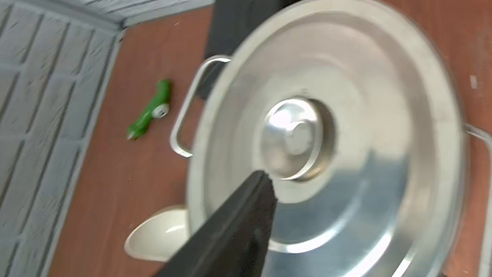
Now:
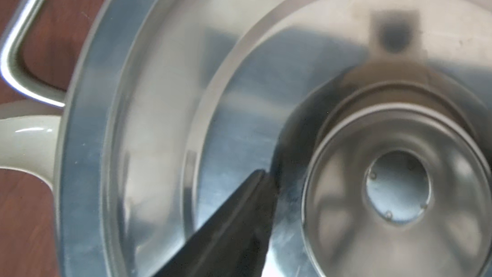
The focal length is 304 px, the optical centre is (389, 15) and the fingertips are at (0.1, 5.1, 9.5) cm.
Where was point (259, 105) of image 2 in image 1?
[252, 125]
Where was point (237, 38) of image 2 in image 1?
[242, 102]
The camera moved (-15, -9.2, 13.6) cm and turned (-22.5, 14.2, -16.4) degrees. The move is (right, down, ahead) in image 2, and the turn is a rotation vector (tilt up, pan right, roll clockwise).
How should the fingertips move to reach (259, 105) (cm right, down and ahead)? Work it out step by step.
Same point in image 1: (252, 125)
Lens distortion: small, but non-square pixels can throw off triangulation
Estimated depth: about 10.8 cm
Right of the camera: about -4.6 cm
Down from the camera: about 3.0 cm
From the fingertips = (right, down, depth) - fingertips = (-4.6, 3.0, 10.8) - (0.1, 5.1, 9.5) = (-4.7, -2.1, 1.3) cm
Would the fingertips close on that exact spot? no
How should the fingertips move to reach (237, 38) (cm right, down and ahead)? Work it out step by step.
Same point in image 1: (242, 102)
Lens distortion: small, but non-square pixels can throw off triangulation
Estimated depth: about 11.0 cm
Right of the camera = (x - centre x) * depth / focal length = (237 - 389) * 11.0 / 304 = -5.5 cm
Down from the camera = (y - centre y) * depth / focal length = (38 - 15) * 11.0 / 304 = 0.8 cm
From the fingertips = (right, down, depth) - fingertips = (-5.5, 0.8, 11.0) - (0.1, 5.1, 9.5) = (-5.6, -4.3, 1.5) cm
Would the fingertips close on that exact spot? no
